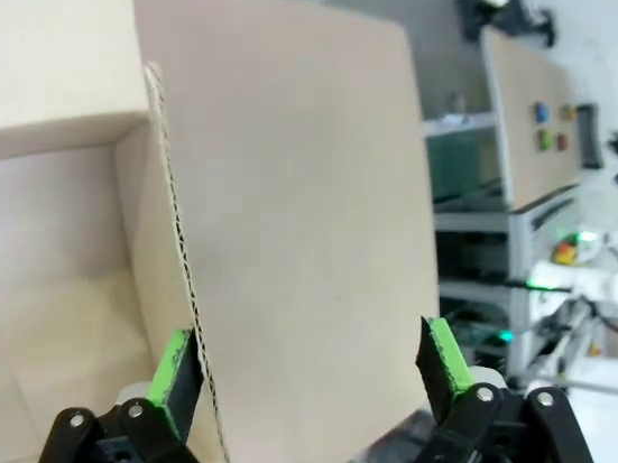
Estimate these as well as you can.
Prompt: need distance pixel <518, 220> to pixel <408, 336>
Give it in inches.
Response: 33 in

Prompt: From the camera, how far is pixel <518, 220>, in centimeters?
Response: 120 cm

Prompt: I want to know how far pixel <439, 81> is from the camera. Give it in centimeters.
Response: 217 cm

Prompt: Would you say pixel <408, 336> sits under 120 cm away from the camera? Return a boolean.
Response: true

